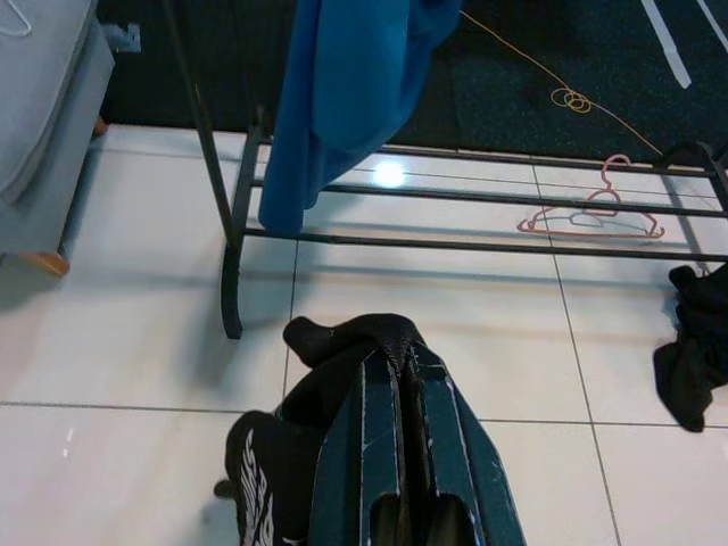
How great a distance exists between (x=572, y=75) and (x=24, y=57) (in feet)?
4.155

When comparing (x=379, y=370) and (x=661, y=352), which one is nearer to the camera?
(x=379, y=370)

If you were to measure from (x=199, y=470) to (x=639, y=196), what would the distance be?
1.136m

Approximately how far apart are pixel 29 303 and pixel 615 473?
3.570 feet

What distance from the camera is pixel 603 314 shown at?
969 millimetres

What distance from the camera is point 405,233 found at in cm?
99.0

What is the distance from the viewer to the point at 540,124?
119.7 centimetres

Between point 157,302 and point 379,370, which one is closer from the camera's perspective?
point 379,370

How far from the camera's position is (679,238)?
1090 mm

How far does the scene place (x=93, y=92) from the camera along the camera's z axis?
80.5 centimetres

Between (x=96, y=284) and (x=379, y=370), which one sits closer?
(x=379, y=370)

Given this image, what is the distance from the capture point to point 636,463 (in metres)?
0.846

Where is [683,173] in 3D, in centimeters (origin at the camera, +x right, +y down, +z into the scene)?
(78.1, -25.1, 115.2)

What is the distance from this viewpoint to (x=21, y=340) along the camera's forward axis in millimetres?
787

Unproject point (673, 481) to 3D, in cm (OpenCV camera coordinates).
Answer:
(55.2, 37.6, 84.2)

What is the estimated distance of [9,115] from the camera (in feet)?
1.933

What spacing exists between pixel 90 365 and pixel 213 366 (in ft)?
0.664

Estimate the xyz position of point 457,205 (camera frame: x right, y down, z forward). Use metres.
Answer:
(0.200, -0.155, 1.046)

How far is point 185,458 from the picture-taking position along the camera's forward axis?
742 mm

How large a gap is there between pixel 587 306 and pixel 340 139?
0.777m

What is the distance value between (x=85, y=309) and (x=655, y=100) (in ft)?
4.910
